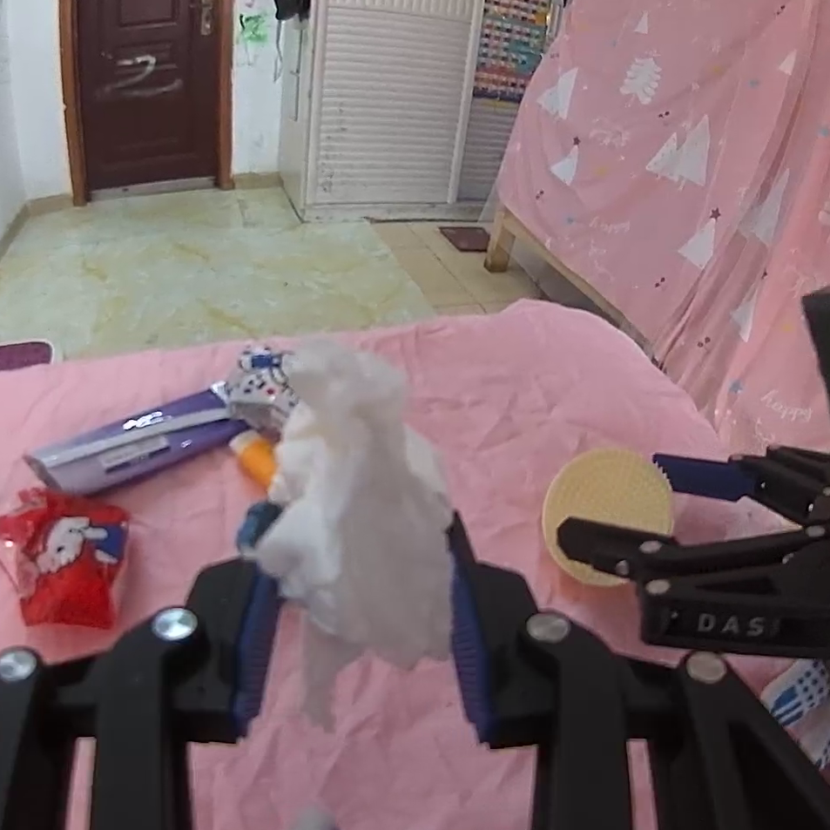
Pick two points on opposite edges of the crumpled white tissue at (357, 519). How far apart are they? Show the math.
Real span ≈ 3.9 cm
Opposite edges: (256, 560), (445, 484)
Span in pixels = √((445 − 256)² + (560 − 484)²) = 204 px
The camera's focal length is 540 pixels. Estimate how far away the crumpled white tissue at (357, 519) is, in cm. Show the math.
Distance = focal length × real span ÷ span in pixels = 540 × 3.9 ÷ 204 = 10.3 cm
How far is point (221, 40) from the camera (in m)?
2.214
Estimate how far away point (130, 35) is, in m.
2.073
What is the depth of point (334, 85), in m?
2.022
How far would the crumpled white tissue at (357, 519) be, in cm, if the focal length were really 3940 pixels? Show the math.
Distance = focal length × real span ÷ span in pixels = 3940 × 3.9 ÷ 204 = 75.3 cm
